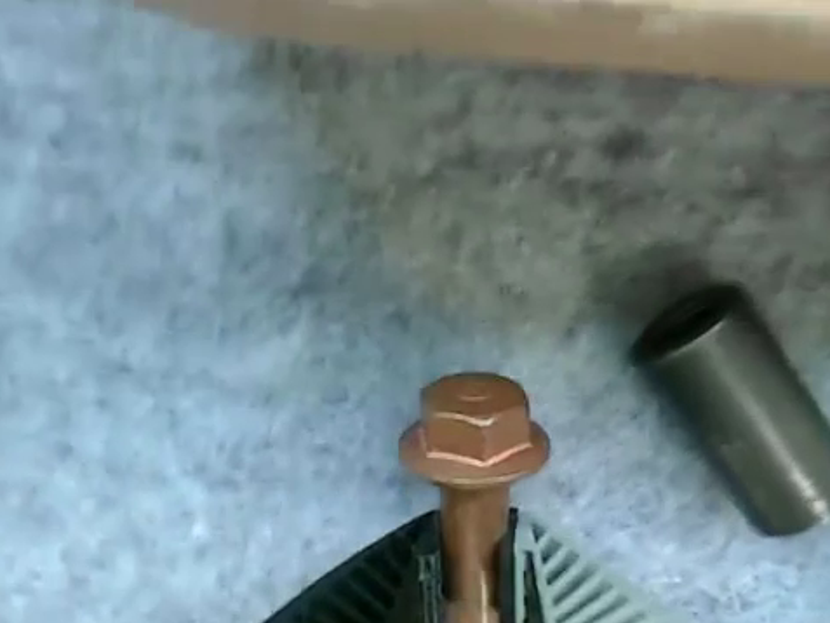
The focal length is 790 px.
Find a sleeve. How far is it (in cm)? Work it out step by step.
Position in the image: (745, 411)
Edge pixels: (672, 303), (829, 516)
Span in the image = √((829 − 672)² + (516 − 303)²) = 265 px
Real span ≈ 3.6 cm
Distance = focal length × real span / span in the image = 790 × 3.6 / 265 = 10.7 cm
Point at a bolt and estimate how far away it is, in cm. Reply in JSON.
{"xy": [474, 522], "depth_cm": 11.0}
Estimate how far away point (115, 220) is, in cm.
10.6
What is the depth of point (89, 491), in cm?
12.0
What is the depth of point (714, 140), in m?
0.102
